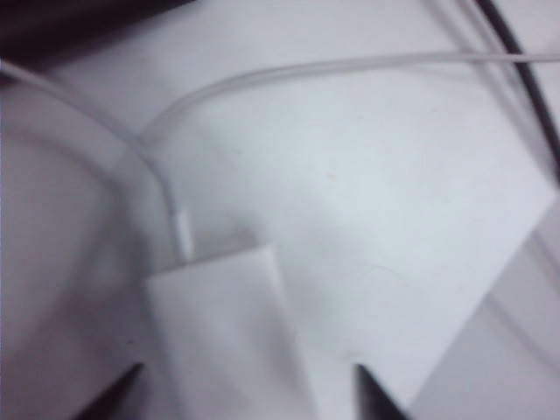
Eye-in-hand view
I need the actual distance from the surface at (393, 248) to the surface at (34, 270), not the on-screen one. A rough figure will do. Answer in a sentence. The distance is about 14 cm.
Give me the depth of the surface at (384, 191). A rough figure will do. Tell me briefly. Roughly 17 cm from the viewpoint.
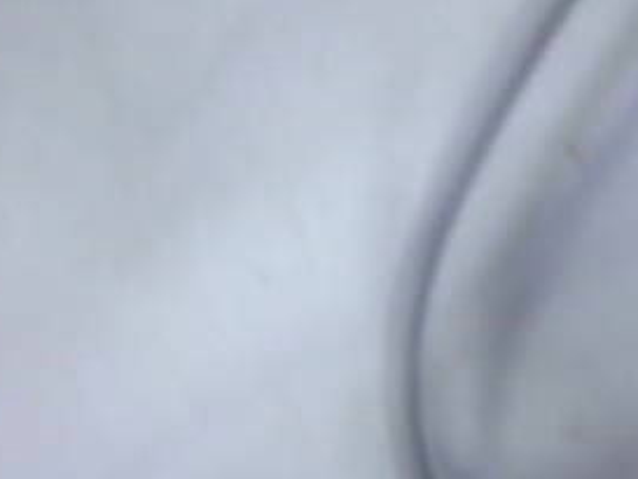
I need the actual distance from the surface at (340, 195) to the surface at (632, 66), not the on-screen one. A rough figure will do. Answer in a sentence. The distance is about 4 cm.
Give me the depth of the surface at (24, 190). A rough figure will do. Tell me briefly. Roughly 15 cm from the viewpoint.
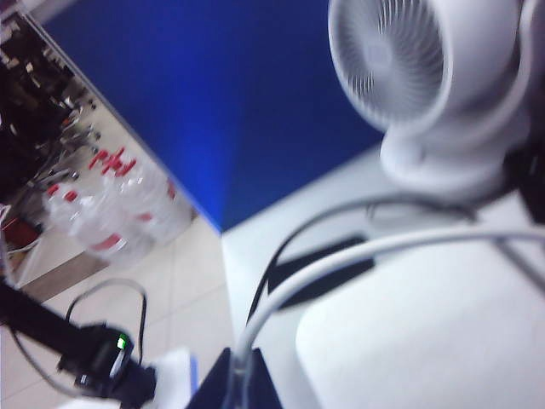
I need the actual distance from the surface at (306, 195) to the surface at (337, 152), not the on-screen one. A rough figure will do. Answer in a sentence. The distance is about 10 cm.
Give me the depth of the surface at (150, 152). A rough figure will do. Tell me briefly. Roughly 60 cm from the viewpoint.
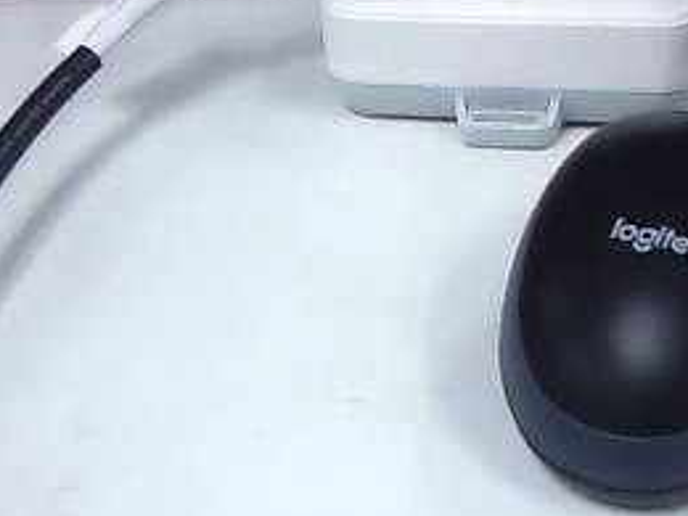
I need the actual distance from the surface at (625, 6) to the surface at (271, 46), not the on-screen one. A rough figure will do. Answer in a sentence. The distance is about 10 cm.
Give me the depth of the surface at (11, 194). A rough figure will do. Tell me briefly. Roughly 28 cm from the viewpoint.
